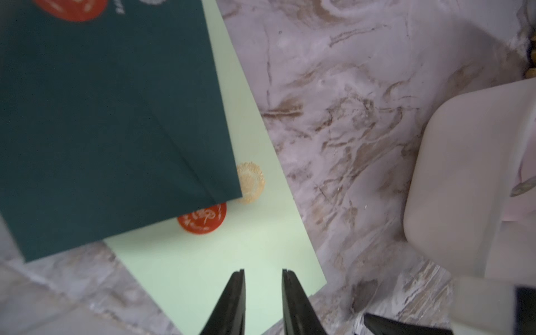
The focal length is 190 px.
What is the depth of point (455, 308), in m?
0.090
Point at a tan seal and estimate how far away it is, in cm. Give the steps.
Position in the image: (251, 181)
Edge pixels: (250, 162), (252, 202)
Apparent span = √((252 - 250)² + (202 - 162)²) = 40 px
True span ≈ 2.6 cm
Depth = focal length × true span / apparent span = 190 × 2.6 / 40 = 12.3 cm
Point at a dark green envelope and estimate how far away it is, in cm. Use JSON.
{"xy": [101, 115], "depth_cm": 9.2}
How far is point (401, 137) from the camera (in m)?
0.169
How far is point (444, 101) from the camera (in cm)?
17.9
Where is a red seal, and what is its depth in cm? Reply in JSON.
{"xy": [203, 219], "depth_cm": 12.0}
